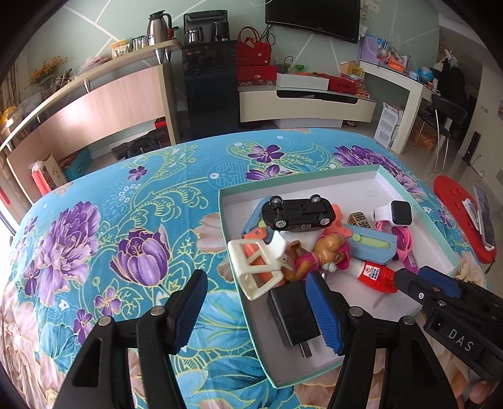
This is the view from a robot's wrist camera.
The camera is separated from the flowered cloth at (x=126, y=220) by 244mm.
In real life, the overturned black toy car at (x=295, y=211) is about 74mm long.
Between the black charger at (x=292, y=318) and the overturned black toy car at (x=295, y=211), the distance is 100mm.
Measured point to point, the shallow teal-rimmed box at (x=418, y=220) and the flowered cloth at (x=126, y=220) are 458mm apart.
